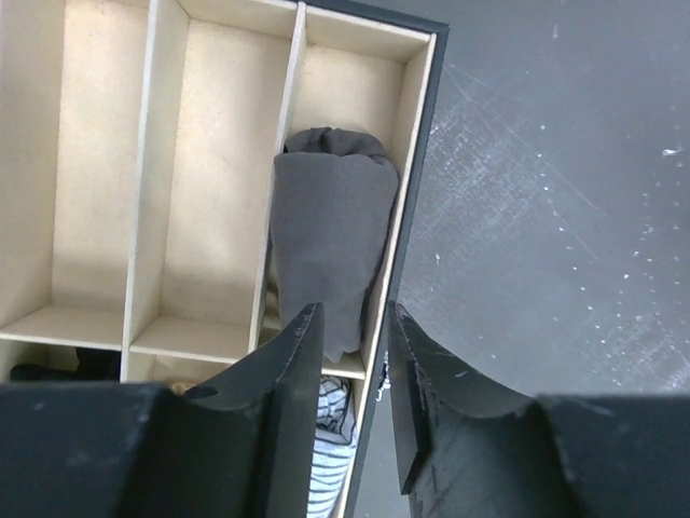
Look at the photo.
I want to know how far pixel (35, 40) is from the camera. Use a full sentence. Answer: Relative to the camera, pixel (35, 40) sits at a depth of 18.7 cm.
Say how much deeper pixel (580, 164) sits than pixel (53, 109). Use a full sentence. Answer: The distance from the camera to pixel (580, 164) exceeds that to pixel (53, 109) by 5.1 cm.
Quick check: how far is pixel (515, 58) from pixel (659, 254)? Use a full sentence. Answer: Pixel (515, 58) and pixel (659, 254) are 15.9 cm apart.
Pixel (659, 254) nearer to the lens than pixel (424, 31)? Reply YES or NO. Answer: NO.
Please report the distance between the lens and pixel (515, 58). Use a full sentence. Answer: Pixel (515, 58) appears at a camera distance of 23.6 cm.
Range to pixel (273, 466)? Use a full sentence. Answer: The z-distance from the camera to pixel (273, 466) is 6.2 cm.
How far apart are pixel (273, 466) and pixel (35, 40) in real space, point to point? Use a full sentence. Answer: Going straight from pixel (273, 466) to pixel (35, 40) covers 22.1 cm.
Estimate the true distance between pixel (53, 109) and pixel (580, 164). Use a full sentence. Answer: The actual distance between pixel (53, 109) and pixel (580, 164) is close to 28.9 cm.
